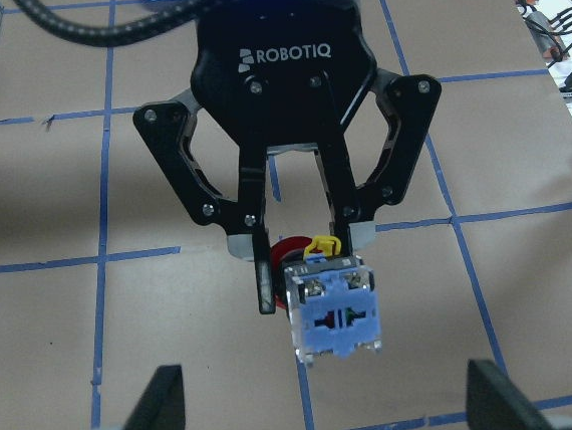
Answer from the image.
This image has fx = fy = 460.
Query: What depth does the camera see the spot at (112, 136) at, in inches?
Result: approx. 27.5 inches
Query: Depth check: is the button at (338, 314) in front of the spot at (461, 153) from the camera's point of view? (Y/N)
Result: Y
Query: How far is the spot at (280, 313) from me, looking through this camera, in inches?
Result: approx. 23.1 inches
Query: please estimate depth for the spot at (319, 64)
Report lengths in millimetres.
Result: approx. 201 millimetres
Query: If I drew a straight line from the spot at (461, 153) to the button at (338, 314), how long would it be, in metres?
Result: approx. 0.583 metres
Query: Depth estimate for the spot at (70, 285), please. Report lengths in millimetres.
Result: approx. 600 millimetres
